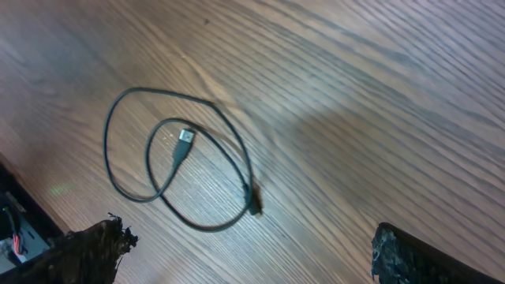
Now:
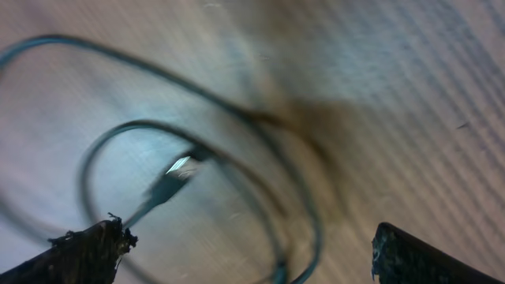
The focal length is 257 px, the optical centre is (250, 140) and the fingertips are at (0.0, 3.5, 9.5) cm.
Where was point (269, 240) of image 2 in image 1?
[237, 172]
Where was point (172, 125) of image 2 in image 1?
[179, 117]
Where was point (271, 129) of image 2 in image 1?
[222, 107]
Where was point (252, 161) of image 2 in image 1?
[217, 126]
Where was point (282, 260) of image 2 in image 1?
[248, 186]
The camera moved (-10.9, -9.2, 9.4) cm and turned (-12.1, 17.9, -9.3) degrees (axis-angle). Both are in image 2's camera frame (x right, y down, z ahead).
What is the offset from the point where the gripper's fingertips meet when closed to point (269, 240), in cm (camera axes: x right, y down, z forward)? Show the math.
Same point in image 1: (237, 172)
Lens distortion: small
With the camera's turn undone = (237, 172) rotated by (12.1, -17.9, 9.3) degrees = (152, 108)
Disparity in y = 108 - 240 = -132 px
Pixels from centre = 108 - 140 = -32 px
Depth = (focal length * move down - pixels from centre * move ahead) / disparity = (257 * (-9.2) - (-32) * 9.4) / (-132) = (-2364.4 - (-300.8)) / (-132) = -2063.6 / (-132) = 15.6 cm
Right of the camera = (x - centre x) * depth / focal length = (269 - 250) * 15.6 / 257 = 1.2 cm
Down from the camera = (y - centre y) * depth / focal length = (240 - 140) * 15.6 / 257 = 6.1 cm
Offset = (right, down, depth) - fingertips = (1.2, 6.1, 15.6) - (0.0, 3.5, 9.5) = (1.2, 2.6, 6.1) cm
Between the fingers? no
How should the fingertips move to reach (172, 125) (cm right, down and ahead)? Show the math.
Same point in image 1: (179, 117)
Lens distortion: small
With the camera's turn undone = (179, 117) rotated by (12.1, -17.9, 9.3) degrees = (85, 31)
Disparity in y = 31 - 125 = -94 px
Pixels from centre = 31 - 140 = -109 px
Depth = (focal length * move down - pixels from centre * move ahead) / disparity = (257 * (-9.2) - (-109) * 9.4) / (-94) = (-2364.4 - (-1024.6)) / (-94) = -1339.8 / (-94) = 14.3 cm
Right of the camera = (x - centre x) * depth / focal length = (172 - 250) * 14.3 / 257 = -4.3 cm
Down from the camera = (y - centre y) * depth / focal length = (125 - 140) * 14.3 / 257 = -0.8 cm
Offset = (right, down, depth) - fingertips = (-4.3, -0.8, 14.3) - (0.0, 3.5, 9.5) = (-4.3, -4.3, 4.8) cm
Between the fingers? no
